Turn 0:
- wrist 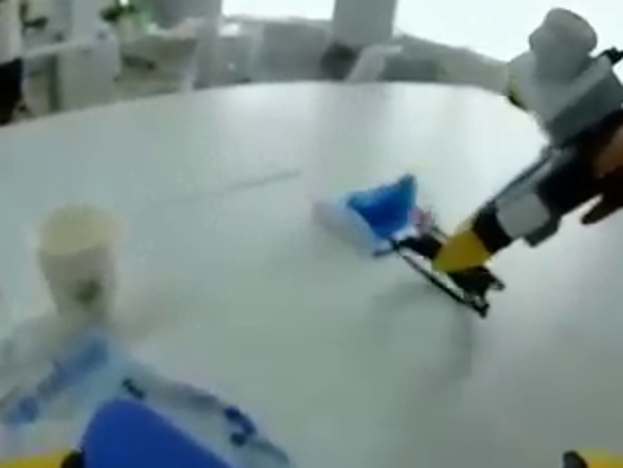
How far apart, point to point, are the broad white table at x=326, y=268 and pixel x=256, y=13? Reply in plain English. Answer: They're about 13.2ft apart.
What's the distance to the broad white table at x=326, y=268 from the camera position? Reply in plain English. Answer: Roughly 1.3ft from the viewpoint.
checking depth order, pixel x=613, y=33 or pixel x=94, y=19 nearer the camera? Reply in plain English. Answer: That's pixel x=613, y=33.
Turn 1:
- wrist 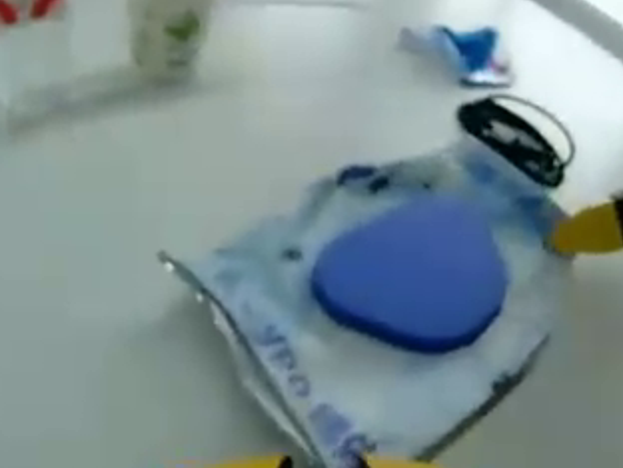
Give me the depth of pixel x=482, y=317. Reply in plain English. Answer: Approximately 0.6ft.
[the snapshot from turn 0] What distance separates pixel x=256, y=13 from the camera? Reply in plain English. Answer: Somewhere near 12.2ft.
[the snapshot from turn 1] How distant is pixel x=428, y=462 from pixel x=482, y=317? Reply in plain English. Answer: Around 0.2ft.
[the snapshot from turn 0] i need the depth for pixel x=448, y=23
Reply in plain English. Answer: 8.0ft.
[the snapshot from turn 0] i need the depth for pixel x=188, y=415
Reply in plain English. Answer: It's roughly 0.8ft from the lens.
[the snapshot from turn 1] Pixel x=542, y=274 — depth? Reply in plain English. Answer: That's 0.7ft.
